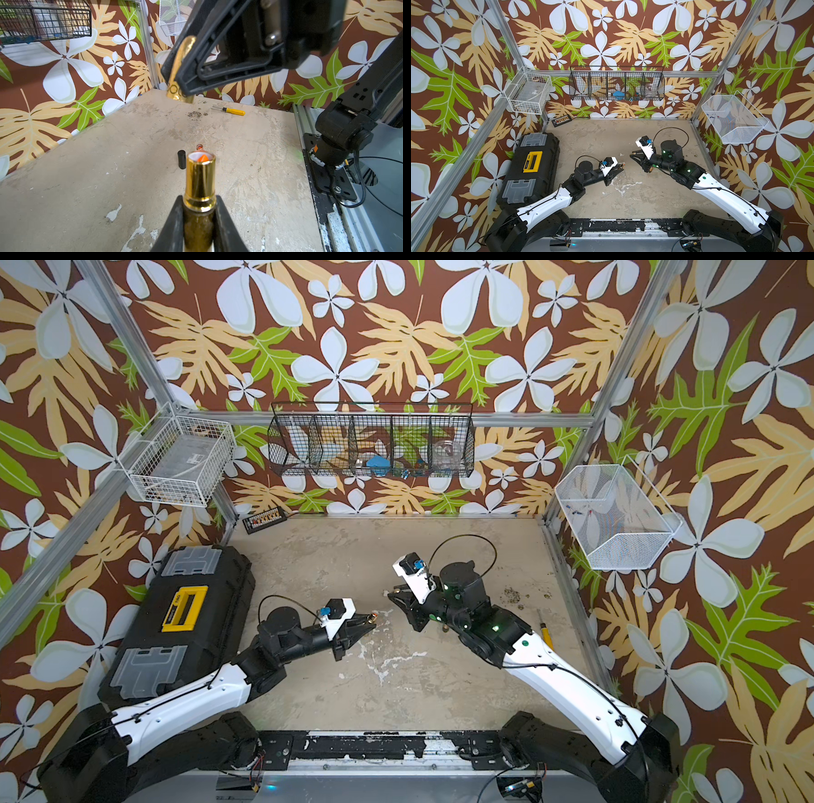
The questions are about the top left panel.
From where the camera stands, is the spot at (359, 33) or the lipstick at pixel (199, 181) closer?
The lipstick at pixel (199, 181).
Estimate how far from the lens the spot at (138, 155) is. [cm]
41.1 cm.
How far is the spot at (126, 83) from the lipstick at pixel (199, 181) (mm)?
746 mm.
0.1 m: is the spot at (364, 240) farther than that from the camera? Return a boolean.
True
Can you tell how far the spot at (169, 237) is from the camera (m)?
0.062 m.
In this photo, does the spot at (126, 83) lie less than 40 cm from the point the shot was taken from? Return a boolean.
False
